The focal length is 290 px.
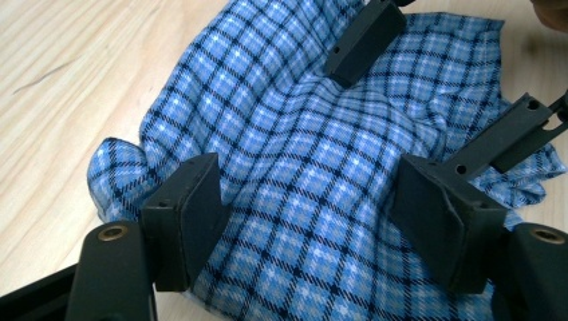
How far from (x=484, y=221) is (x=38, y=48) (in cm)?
21.1

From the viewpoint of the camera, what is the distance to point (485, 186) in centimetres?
10.7

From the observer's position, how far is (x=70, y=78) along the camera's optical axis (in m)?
0.147

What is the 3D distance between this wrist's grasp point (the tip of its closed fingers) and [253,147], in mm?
25

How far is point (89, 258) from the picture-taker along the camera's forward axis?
0.176ft

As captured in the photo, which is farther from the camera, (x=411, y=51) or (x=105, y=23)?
(x=105, y=23)

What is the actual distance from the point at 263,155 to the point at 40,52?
0.471ft

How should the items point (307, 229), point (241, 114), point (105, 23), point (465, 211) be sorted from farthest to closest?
1. point (105, 23)
2. point (241, 114)
3. point (307, 229)
4. point (465, 211)

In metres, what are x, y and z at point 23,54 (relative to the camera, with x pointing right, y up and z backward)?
(-0.138, 0.056, -0.153)

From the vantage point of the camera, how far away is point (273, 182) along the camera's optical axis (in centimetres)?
9.5

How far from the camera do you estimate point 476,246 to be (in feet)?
0.208

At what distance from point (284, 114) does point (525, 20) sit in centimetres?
19.2

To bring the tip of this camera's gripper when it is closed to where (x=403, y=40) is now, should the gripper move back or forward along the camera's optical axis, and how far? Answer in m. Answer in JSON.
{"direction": "forward", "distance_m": 0.021}

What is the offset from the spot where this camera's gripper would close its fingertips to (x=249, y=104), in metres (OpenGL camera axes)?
(-0.024, 0.029, -0.004)

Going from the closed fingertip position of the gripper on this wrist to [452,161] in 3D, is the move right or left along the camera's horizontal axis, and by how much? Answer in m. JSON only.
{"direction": "right", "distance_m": 0.040}

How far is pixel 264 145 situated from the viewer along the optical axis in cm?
11.2

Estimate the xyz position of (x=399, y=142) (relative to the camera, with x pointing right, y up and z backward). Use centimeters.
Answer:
(3.9, 0.6, -9.6)

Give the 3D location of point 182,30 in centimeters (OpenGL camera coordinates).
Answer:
(-5.8, 7.5, -16.7)

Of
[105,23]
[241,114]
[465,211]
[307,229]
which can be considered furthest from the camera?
[105,23]

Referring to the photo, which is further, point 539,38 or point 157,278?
point 539,38

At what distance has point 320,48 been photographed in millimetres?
134

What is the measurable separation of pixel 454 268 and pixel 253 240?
0.053m

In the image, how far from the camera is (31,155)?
0.417ft

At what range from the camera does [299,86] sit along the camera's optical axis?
0.127m

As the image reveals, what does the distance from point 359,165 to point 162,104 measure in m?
0.070

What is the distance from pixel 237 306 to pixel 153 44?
0.474 feet

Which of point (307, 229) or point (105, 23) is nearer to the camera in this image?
point (307, 229)
